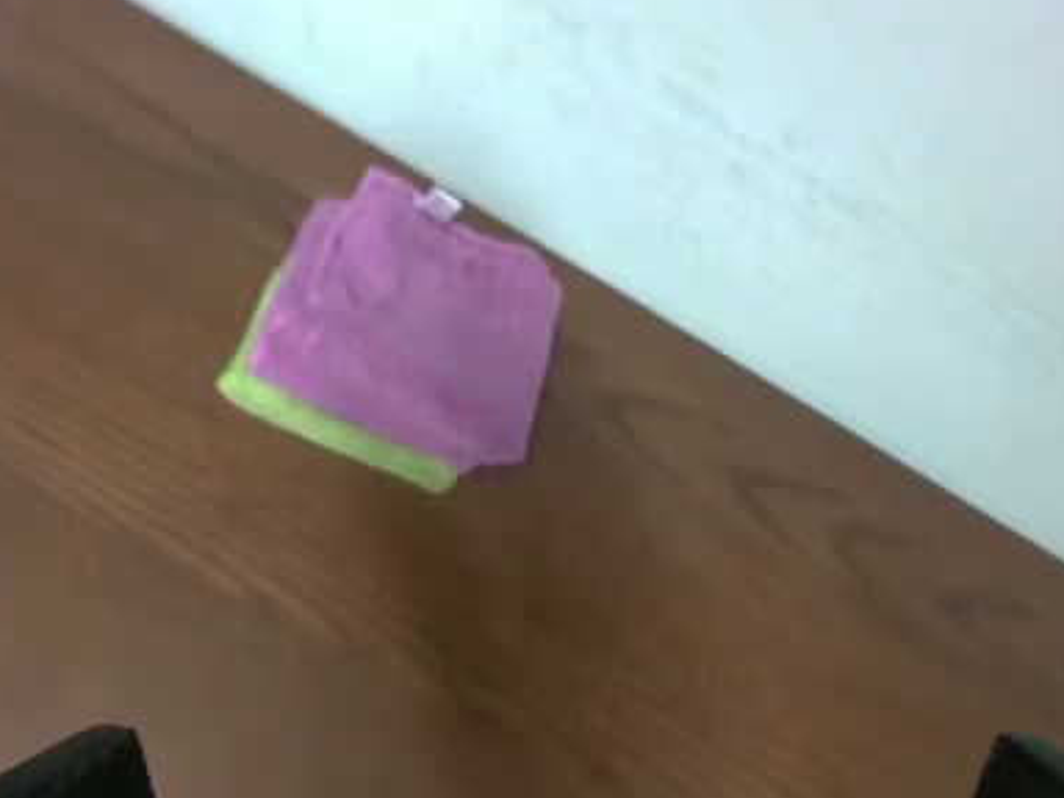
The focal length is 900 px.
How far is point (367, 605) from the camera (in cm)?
52.0
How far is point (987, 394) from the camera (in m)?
0.709
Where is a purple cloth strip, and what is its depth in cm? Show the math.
Position in the image: (414, 311)
Edge pixels: (289, 263), (543, 373)
Size in the image = sqrt((543 - 289)^2 + (373 - 263)^2) = 277 px
Real size: about 16.3 cm
Depth = focal length * real size / size in the image = 900 * 16.3 / 277 = 53.0 cm
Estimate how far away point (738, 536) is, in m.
0.649
